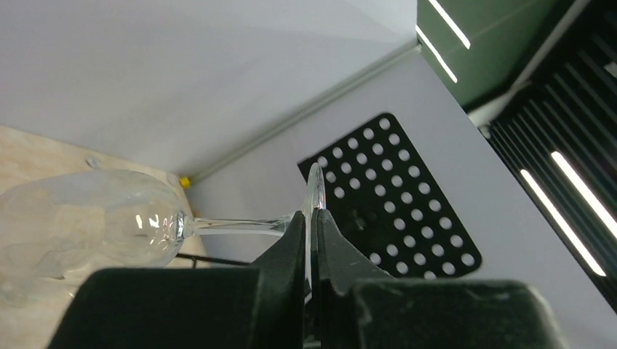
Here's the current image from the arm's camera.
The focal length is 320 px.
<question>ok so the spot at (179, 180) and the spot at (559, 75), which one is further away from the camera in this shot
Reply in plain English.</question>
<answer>Comparing the spot at (179, 180) with the spot at (559, 75), the object at greater depth is the spot at (559, 75).</answer>
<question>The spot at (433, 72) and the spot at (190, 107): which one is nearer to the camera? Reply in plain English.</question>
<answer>Between the spot at (190, 107) and the spot at (433, 72), the nearer to the camera turns out to be the spot at (190, 107).</answer>
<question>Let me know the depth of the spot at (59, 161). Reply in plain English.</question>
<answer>Relative to the camera, the spot at (59, 161) sits at a depth of 70.2 cm.</answer>
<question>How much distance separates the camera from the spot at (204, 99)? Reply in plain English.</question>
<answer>The camera sees the spot at (204, 99) at a depth of 84.0 cm.</answer>
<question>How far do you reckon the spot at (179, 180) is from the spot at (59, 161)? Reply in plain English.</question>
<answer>Measured point to point, the spot at (179, 180) and the spot at (59, 161) are 41.5 cm apart.</answer>
